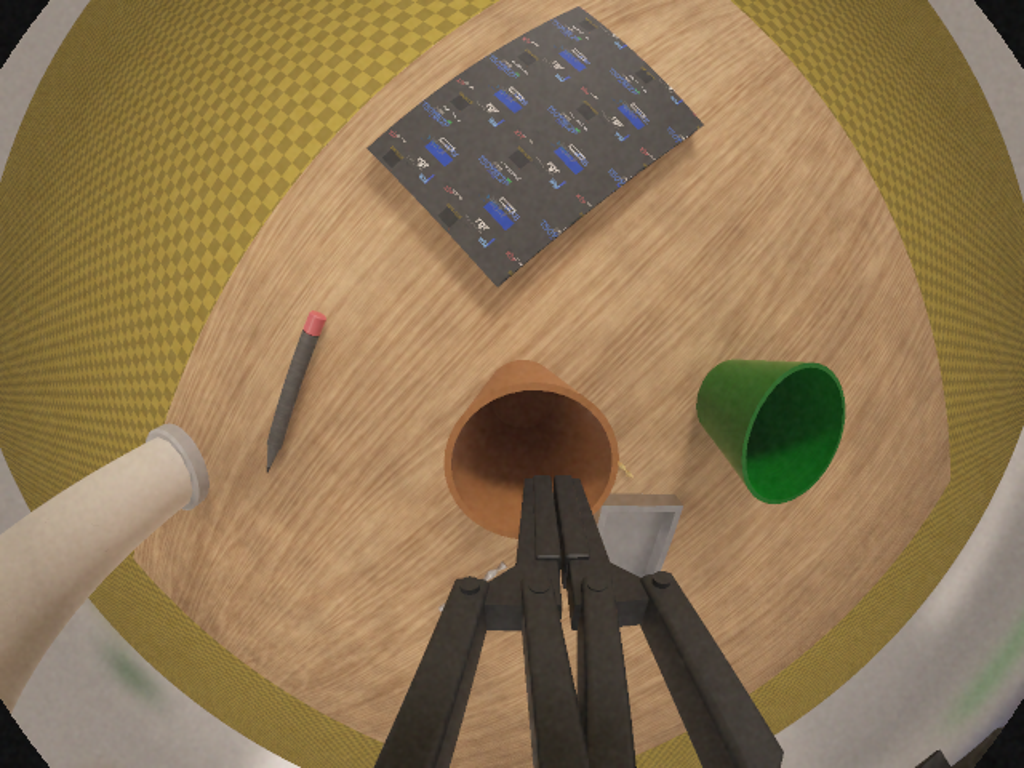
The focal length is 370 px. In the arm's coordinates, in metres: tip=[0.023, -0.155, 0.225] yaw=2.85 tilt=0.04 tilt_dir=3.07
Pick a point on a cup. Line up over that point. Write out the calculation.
Cup: pixel (527, 445)
Where the gripper would land: (530, 394)
Offset right in the picture ≈ -0.003 m
Offset up in the picture ≈ -0.027 m
Picture right, in the arm's axes = (cos(yaw), sin(yaw)) = (cos(2.85), sin(2.85)) = (-0.958, 0.287)
Picture up, in the arm's axes = (-sin(yaw), cos(yaw)) = (-0.287, -0.958)
Move = offset right · picture right + offset up · picture up = -0.003 · (-0.958, 0.287) + (-0.027) · (-0.287, -0.958) = (0.011, 0.025) m
Target = tip + move = (0.023, -0.155) + (0.011, 0.025) = (0.034, -0.130) m
Distance to move = √(0.011² + 0.025²) = 0.027 m
Lined up already (within 0.02 m)? 0.027 ≥ 0.02, so no
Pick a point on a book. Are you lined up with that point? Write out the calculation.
Book: pixel (533, 138)
Where the gripper would land: (530, 394)
Offset right in the picture ≈ 0.002 m
Offset up in the picture ≈ 0.172 m
Picture right, in the arm's axes = (cos(yaw), sin(yaw)) = (cos(2.85), sin(2.85)) = (-0.958, 0.287)
Picture up, in the arm's axes = (-sin(yaw), cos(yaw)) = (-0.287, -0.958)
Move = offset right · picture right + offset up · picture up = 0.002 · (-0.958, 0.287) + 0.172 · (-0.287, -0.958) = (-0.051, -0.164) m
Target = tip + move = (0.023, -0.155) + (-0.051, -0.164) = (-0.028, -0.319) m
Distance to move = √((-0.051)² + (-0.164)²) = 0.172 m
Lined up (within 0.02 m)? 0.172 ≥ 0.02, so no
